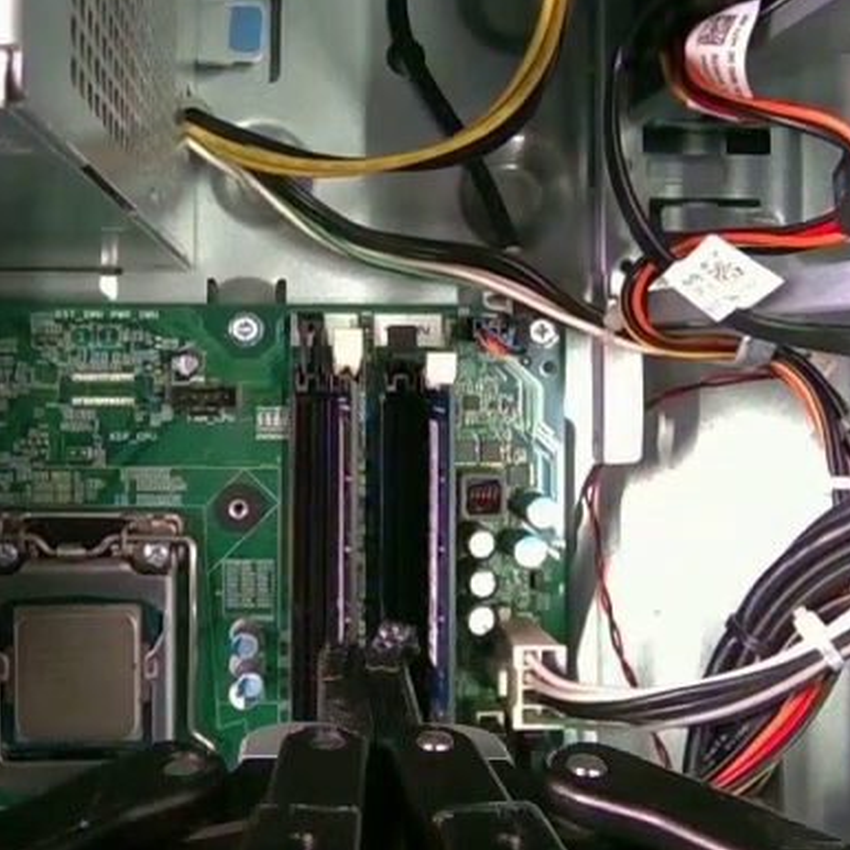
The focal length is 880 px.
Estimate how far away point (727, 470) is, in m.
0.232
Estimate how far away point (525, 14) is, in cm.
22.6
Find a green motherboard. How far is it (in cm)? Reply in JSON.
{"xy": [51, 393], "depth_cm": 21.1}
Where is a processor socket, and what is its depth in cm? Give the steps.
Location: (80, 648)
Edge pixels: (77, 604), (77, 747)
Span in pixels = 747 - 604 = 143 px
True span ≈ 3.4 cm
Distance from the camera = focal length * true span / span in pixels = 880 * 3.4 / 143 = 20.9 cm
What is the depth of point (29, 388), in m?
0.210
